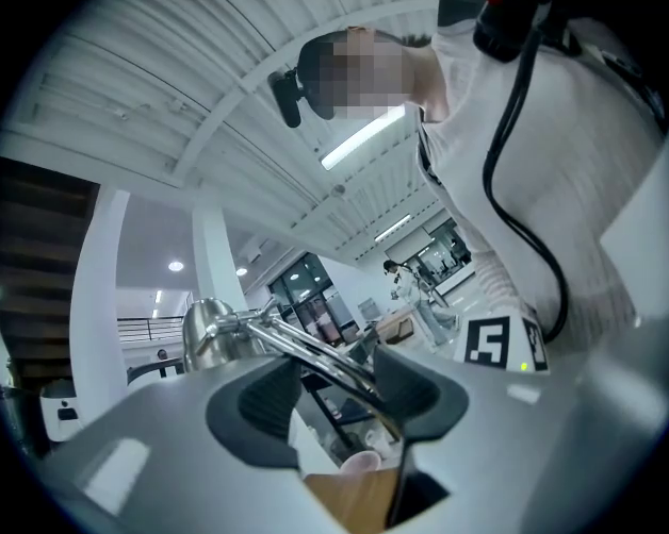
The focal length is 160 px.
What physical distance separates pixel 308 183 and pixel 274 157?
2.032 ft

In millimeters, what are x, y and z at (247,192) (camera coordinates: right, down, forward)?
(-1001, -869, 1619)

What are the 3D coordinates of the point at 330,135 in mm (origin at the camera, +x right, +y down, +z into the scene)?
(-46, -1508, 1528)

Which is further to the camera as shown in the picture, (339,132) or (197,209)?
(339,132)

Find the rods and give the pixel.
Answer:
(312, 353)

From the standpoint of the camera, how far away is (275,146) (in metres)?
1.337

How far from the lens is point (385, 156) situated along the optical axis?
2.103 metres

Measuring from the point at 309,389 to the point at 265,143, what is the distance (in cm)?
225.9

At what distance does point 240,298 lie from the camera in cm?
95.0

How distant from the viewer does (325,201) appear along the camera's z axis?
235.5 centimetres

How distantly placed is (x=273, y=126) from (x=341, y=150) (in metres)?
0.703

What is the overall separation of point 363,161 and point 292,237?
5.220ft

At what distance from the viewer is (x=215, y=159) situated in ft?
3.682

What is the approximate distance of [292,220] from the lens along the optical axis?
2.461m

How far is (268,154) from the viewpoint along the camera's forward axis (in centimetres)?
138.2

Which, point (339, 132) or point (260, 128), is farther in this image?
point (339, 132)

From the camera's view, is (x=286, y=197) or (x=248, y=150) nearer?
(x=248, y=150)

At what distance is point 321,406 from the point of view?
105.1cm
